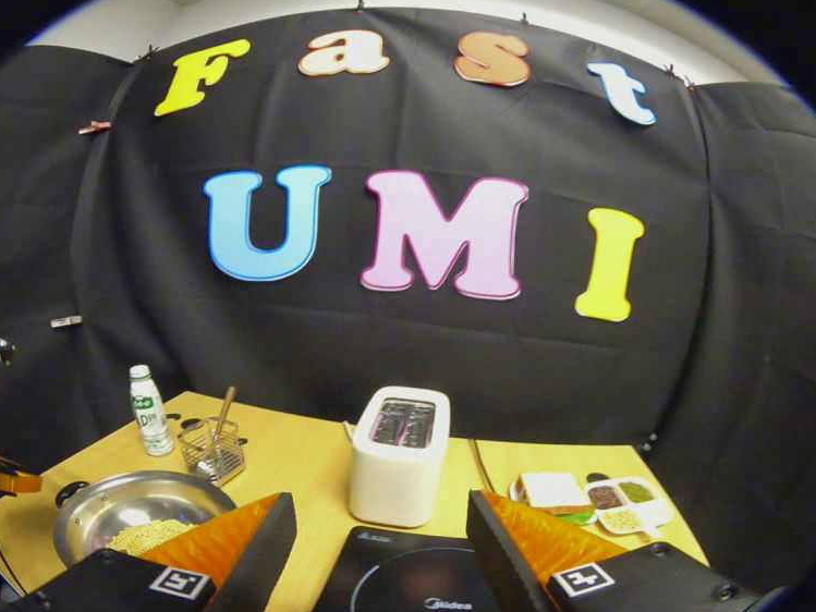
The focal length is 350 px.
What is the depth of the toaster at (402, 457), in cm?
46.4
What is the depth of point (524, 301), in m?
0.81
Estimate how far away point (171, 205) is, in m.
0.81
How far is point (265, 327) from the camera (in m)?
0.90
